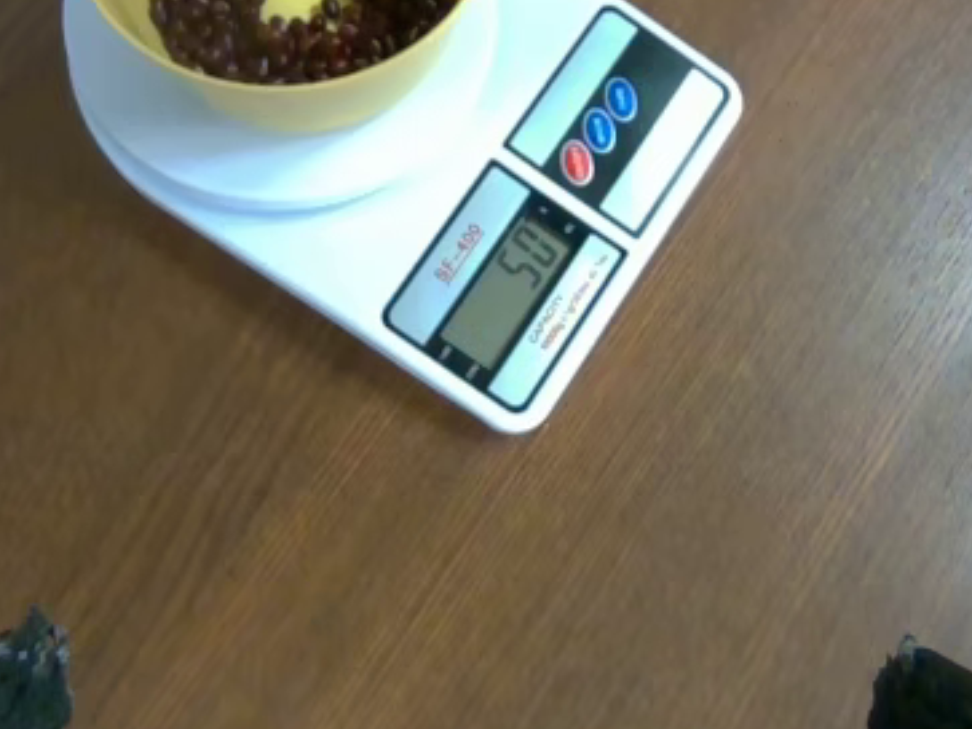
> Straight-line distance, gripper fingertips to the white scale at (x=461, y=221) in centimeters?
21.2cm
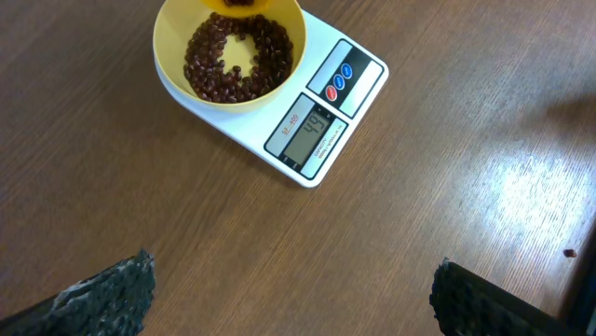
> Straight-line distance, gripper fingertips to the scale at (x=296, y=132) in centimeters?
20.3cm
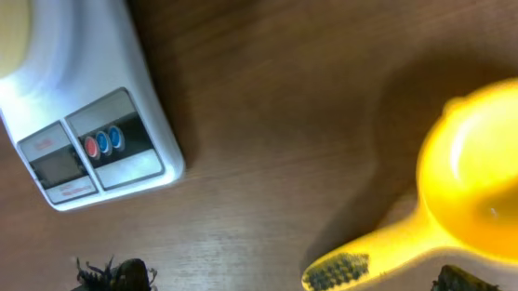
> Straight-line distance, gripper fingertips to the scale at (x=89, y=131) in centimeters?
18.3cm
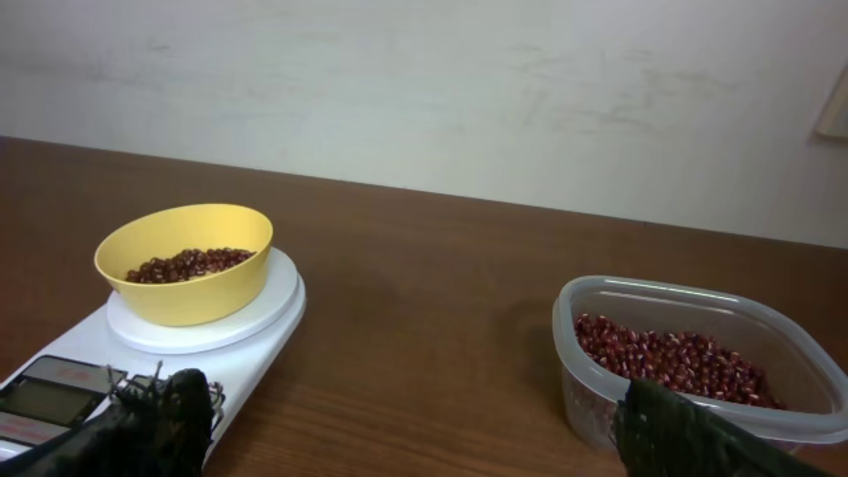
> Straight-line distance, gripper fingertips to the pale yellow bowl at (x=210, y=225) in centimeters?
33.5cm
